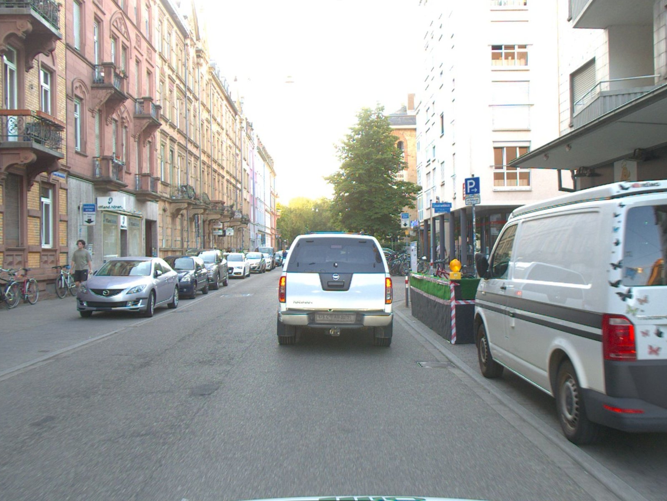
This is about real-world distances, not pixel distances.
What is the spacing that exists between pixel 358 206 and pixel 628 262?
50.4 metres

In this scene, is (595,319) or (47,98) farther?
(47,98)

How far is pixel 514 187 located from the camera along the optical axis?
3245cm

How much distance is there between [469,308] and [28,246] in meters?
15.0

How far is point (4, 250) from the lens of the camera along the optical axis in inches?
753

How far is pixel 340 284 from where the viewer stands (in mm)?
9884

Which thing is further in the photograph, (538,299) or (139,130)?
(139,130)

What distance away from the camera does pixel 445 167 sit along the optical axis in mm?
38994

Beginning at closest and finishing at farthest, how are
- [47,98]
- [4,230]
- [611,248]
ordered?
[611,248] → [4,230] → [47,98]

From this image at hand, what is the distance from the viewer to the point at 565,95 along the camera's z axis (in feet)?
61.6

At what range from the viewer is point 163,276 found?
1814cm

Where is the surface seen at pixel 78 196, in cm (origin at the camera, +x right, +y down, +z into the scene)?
(-944, -190, 2492)

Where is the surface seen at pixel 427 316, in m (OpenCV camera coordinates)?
(2.02, 1.34, 14.42)

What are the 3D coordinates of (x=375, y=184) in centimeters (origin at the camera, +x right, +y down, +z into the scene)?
(331, -493, 5261)

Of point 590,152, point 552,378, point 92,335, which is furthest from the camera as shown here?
point 590,152

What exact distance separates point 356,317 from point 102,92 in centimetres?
2063

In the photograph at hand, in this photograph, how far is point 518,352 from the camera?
23.5ft

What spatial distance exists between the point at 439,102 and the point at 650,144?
88.9 ft

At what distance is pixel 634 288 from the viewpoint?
469cm

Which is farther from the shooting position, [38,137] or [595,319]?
[38,137]

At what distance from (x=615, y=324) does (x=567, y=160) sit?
45.1 feet

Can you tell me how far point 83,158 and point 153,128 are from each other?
931 centimetres

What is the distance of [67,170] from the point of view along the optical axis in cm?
2380
